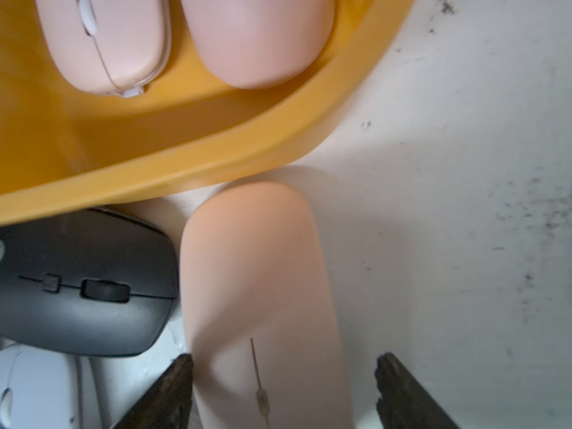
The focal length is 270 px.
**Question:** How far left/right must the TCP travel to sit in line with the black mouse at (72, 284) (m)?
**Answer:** Just about 0.082 meters to the left.

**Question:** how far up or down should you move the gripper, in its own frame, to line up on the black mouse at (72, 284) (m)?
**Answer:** It's 0.021 meters up.

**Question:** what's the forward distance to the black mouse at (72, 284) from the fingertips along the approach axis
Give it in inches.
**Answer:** About 0.6 inches along the axis.

